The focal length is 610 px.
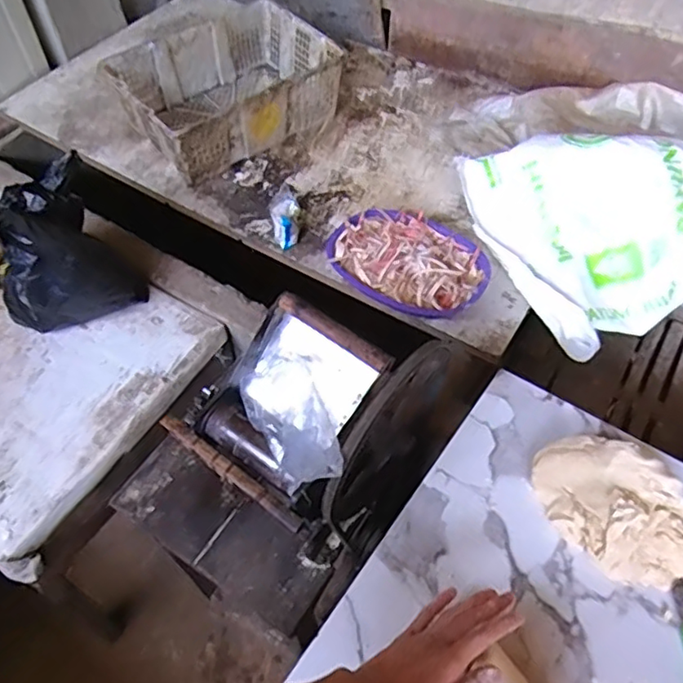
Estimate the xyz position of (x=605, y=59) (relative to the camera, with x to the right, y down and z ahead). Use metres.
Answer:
(0.630, -0.673, 1.450)

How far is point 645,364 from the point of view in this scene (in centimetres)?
128.2

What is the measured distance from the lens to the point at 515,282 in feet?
3.73

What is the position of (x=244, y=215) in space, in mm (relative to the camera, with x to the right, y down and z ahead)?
(-209, -271, 1299)

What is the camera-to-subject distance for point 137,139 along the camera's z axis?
4.711 ft

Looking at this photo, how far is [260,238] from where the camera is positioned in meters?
1.27

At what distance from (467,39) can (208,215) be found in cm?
85.1

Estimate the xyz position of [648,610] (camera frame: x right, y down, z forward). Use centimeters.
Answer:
(31.9, 28.0, 63.6)

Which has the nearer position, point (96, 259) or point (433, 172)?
point (96, 259)

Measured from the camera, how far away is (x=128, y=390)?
1074 mm

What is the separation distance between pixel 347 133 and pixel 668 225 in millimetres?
771

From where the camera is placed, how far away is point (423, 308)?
108.5 centimetres

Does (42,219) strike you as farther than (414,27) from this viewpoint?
No

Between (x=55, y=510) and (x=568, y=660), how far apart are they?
76.6 cm

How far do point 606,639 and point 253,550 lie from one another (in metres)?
0.49

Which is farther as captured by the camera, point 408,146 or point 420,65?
point 420,65

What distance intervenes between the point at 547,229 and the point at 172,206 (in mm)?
790

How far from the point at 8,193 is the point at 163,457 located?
0.48 m

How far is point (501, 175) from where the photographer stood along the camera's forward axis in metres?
1.15

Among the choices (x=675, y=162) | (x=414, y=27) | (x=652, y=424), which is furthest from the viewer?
(x=414, y=27)

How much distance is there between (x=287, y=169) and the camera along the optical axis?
1391 mm

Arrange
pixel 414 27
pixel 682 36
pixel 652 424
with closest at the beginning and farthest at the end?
pixel 652 424 < pixel 682 36 < pixel 414 27

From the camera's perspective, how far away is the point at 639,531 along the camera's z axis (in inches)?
25.09
